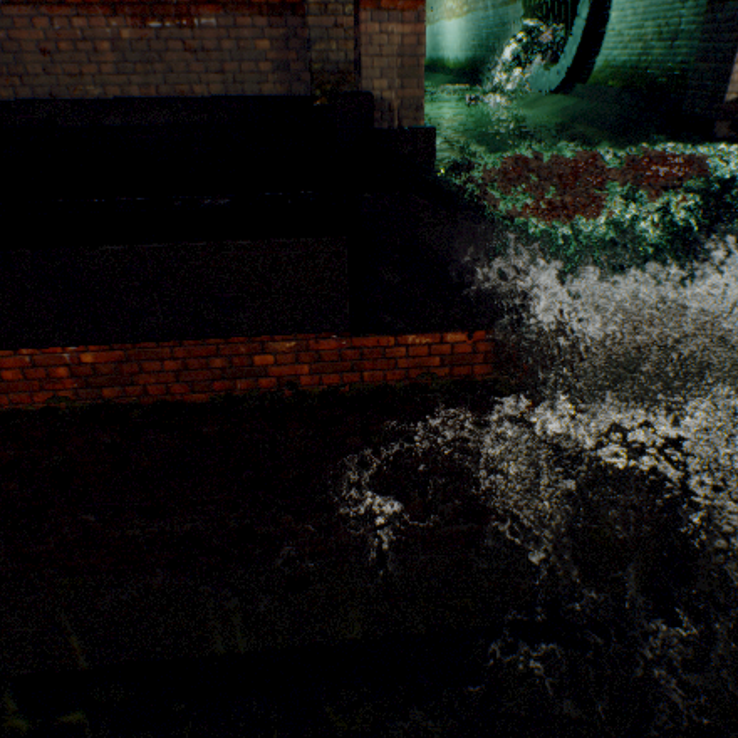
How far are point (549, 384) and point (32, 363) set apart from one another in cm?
379

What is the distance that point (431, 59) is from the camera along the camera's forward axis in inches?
890

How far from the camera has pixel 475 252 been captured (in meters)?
3.52

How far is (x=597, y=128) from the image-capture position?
7.82 metres

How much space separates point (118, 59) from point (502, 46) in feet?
40.2

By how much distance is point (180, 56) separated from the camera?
15.6 feet

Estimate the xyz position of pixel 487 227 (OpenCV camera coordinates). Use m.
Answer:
(0.80, -0.97, 3.52)

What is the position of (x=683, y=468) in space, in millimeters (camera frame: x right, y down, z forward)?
(2997, 926, 5124)

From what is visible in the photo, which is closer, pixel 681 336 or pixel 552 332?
pixel 552 332

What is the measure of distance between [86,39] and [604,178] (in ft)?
17.4

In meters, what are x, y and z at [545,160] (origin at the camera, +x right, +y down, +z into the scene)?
(2.29, -2.73, 6.70)

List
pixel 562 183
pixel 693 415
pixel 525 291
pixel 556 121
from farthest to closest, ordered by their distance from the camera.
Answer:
pixel 556 121, pixel 562 183, pixel 693 415, pixel 525 291

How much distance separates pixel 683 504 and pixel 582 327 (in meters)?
2.47

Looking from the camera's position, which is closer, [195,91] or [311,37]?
[311,37]

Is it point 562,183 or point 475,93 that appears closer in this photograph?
point 562,183

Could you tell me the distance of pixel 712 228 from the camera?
14.8ft

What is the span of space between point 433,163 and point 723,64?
10.6 ft

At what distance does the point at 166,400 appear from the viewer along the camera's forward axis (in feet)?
13.2

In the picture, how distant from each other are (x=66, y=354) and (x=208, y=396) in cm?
99

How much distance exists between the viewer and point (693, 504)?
539 cm

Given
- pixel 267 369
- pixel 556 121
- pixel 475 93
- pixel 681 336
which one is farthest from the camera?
pixel 475 93

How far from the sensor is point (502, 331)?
396 cm

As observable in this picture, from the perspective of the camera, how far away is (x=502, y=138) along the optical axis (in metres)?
8.41
